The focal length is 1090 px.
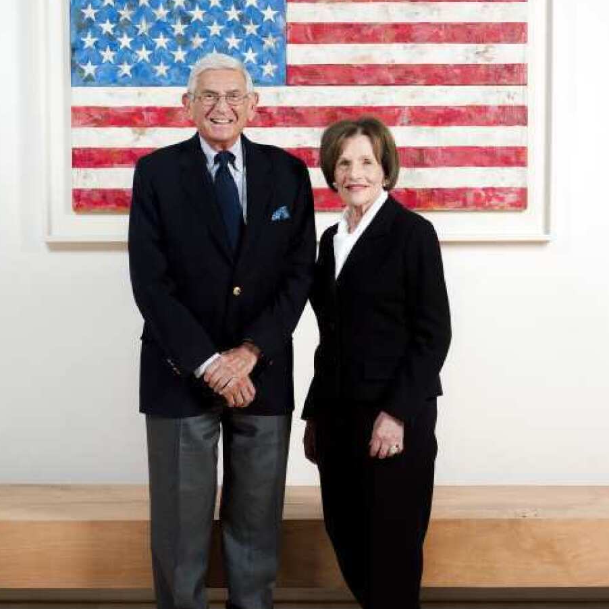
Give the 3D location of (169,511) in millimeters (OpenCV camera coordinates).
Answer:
(-321, 493, 2596)

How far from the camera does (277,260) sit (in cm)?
259

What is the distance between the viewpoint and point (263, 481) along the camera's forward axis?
2614 millimetres

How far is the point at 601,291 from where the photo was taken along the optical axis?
11.2ft

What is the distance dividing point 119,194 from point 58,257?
0.28 m

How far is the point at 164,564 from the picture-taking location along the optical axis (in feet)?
8.61

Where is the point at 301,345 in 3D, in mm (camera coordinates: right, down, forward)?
(-10, 129, 3430)

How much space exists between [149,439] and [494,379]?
4.22 feet

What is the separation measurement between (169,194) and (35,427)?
4.12 ft

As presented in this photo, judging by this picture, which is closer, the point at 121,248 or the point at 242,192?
the point at 242,192

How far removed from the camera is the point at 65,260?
134 inches

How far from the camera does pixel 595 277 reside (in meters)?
3.41

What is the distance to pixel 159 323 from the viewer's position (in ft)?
8.19

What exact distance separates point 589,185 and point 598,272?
0.90ft

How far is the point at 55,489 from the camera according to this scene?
3.20 meters

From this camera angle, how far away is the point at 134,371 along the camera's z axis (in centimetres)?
346

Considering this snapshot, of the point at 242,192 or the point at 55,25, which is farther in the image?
the point at 55,25

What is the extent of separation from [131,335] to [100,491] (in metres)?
0.52

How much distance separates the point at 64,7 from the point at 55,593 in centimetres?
178

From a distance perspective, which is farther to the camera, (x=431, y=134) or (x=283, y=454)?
(x=431, y=134)

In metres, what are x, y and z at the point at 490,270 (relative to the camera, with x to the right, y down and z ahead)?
(0.58, -0.11, 3.40)
